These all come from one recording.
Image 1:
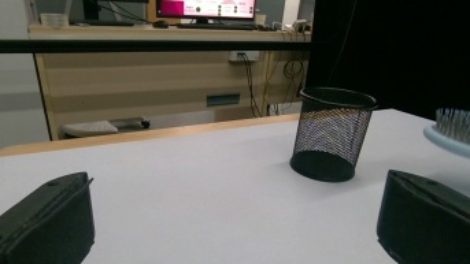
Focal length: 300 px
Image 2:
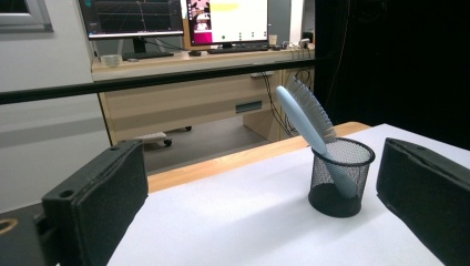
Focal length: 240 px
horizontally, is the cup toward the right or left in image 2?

Right.

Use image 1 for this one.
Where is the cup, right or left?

Right.

